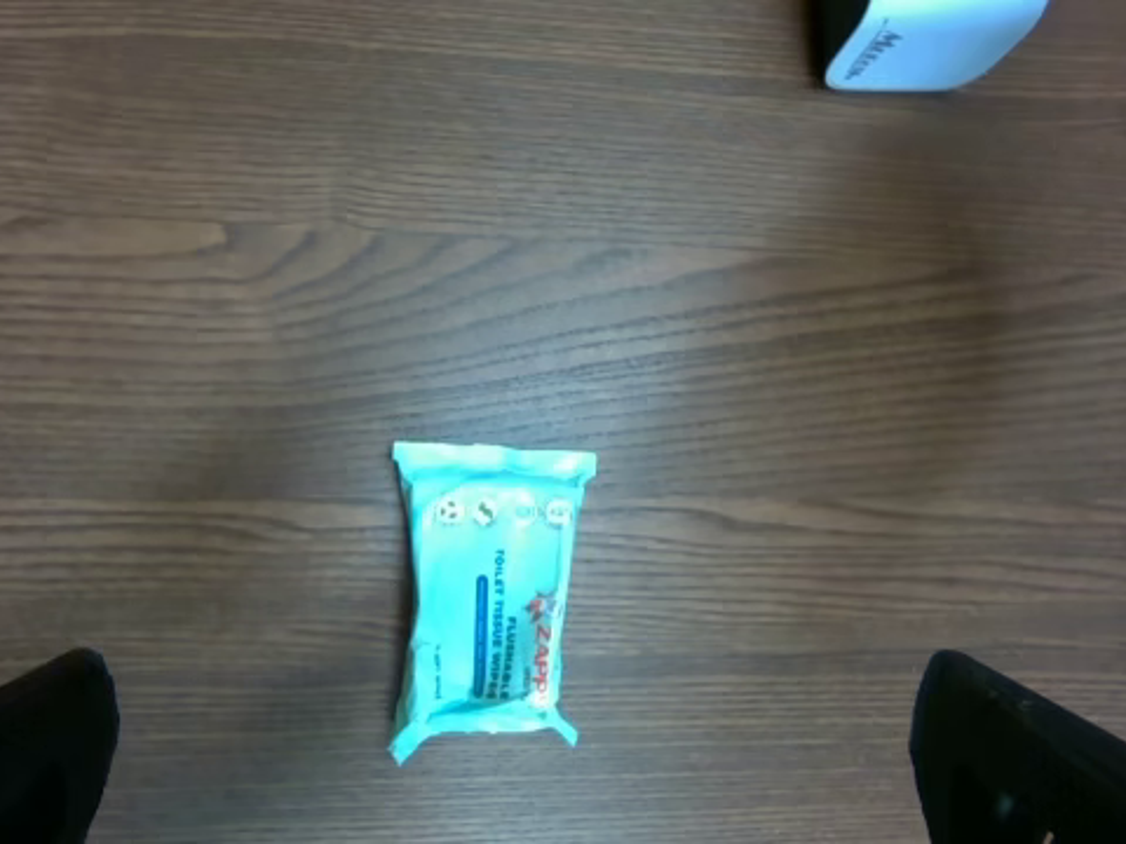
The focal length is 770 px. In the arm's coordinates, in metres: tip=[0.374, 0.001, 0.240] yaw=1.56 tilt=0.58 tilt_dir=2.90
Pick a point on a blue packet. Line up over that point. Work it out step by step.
Blue packet: pixel (489, 495)
Spot straight below the gripper: (416, 564)
Error right in the picture ~ 0.031 m
Error up in the picture ~ 0.029 m
Picture right, in the arm's axes = (cos(yaw), sin(yaw)) = (cos(1.56), sin(1.56)) = (0.011, 1.000)
Picture up, in the arm's axes = (-sin(yaw), cos(yaw)) = (-1.000, 0.011)
Move = error right * picture right + error up * picture up = 0.031 * (0.011, 1.000) + 0.029 * (-1.000, 0.011) = (-0.029, 0.031) m
Target = tip + move = (0.374, 0.001) + (-0.029, 0.031) = (0.345, 0.032) m
Distance to move = sqrt((-0.029)**2 + 0.031**2) = 0.042 m
Lined up already (within 0.02 m)? 0.042 >= 0.02, so no
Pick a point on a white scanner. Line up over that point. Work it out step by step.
White scanner: pixel (906, 45)
Spot straight below the gripper: (416, 564)
Error right in the picture ~ 0.222 m
Error up in the picture ~ 0.241 m
Picture right, in the arm's axes = (cos(yaw), sin(yaw)) = (cos(1.56), sin(1.56)) = (0.011, 1.000)
Picture up, in the arm's axes = (-sin(yaw), cos(yaw)) = (-1.000, 0.011)
Move = error right * picture right + error up * picture up = 0.222 * (0.011, 1.000) + 0.241 * (-1.000, 0.011) = (-0.239, 0.225) m
Target = tip + move = (0.374, 0.001) + (-0.239, 0.225) = (0.135, 0.226) m
Distance to move = sqrt((-0.239)**2 + 0.225**2) = 0.328 m
Lined up already (within 0.02 m)? 0.328 >= 0.02, so no
